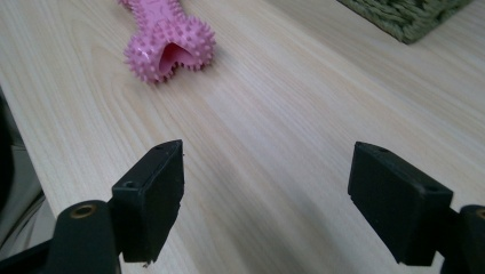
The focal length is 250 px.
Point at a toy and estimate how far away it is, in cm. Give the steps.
Pixel: (166, 34)
Opposite edges: (128, 42), (214, 32)
Apparent size = √((214 − 128)² + (42 − 32)²) = 87 px
True size ≈ 5.4 cm
Distance = focal length × true size / apparent size = 250 × 5.4 / 87 = 15.5 cm
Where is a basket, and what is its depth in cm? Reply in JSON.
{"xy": [412, 14], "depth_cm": 15.8}
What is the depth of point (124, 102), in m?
0.167
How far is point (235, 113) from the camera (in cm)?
15.8
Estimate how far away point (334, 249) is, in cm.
12.0
